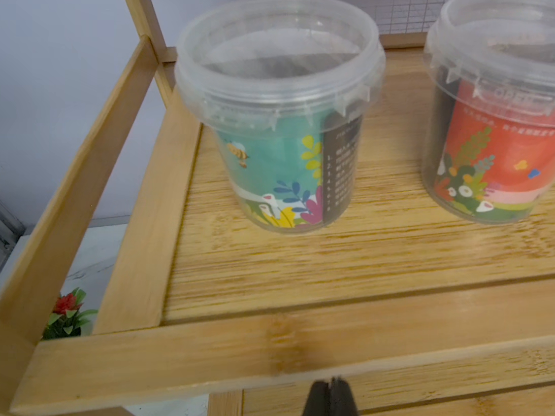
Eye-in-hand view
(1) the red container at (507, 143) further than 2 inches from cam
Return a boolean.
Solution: true
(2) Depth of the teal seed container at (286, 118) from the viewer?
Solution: 3.9 inches
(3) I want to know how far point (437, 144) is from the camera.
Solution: 5.2 inches
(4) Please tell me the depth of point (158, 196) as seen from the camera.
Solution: 6.6 inches
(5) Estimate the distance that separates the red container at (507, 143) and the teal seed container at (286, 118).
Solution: 2.9 inches
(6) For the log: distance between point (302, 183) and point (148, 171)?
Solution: 3.6 inches
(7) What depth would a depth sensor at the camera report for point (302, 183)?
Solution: 4.9 inches
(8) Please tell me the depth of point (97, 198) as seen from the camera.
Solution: 6.7 inches
